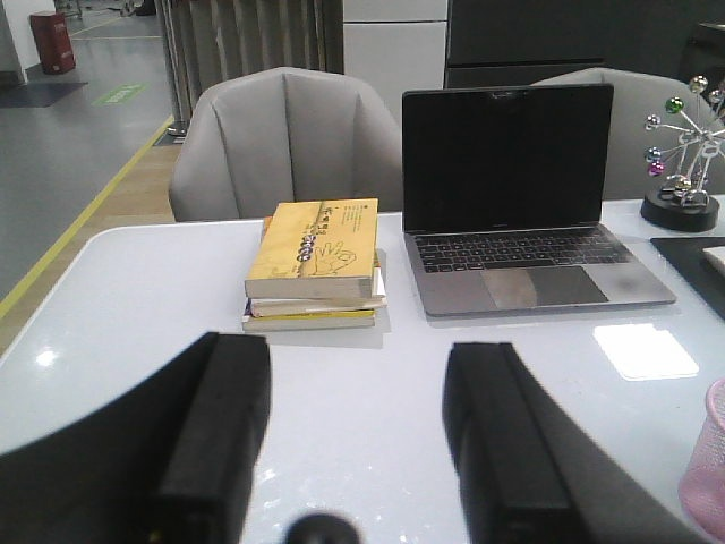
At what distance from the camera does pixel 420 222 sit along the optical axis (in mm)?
827

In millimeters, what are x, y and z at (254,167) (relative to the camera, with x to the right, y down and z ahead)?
(-223, -163, 1135)

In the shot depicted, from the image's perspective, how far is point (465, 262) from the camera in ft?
2.465

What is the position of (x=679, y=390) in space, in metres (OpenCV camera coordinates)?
(0.308, 0.140, 0.547)

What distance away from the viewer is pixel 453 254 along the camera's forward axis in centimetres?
77.4

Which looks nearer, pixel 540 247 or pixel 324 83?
pixel 540 247

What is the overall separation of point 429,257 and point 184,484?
703 millimetres

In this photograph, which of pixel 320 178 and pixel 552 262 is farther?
pixel 320 178

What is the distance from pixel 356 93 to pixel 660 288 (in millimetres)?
694

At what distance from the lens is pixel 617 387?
0.552m

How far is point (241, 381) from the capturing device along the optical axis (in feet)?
0.318

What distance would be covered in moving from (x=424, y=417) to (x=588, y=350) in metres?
0.207

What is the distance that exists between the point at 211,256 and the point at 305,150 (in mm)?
435

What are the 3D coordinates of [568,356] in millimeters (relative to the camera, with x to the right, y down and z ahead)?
(218, 117, 595)

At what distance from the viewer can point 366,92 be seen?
1.147m

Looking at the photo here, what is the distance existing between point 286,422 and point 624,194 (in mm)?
854

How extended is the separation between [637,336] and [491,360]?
59.5cm

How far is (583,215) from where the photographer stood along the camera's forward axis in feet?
2.761

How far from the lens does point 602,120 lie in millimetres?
797

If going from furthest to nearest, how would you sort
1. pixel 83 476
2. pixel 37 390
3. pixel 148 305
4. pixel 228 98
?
pixel 228 98
pixel 148 305
pixel 37 390
pixel 83 476

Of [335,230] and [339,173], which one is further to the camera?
[339,173]

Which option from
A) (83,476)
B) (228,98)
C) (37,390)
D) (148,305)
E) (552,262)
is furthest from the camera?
(228,98)

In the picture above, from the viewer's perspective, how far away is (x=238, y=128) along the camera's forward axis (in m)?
1.110
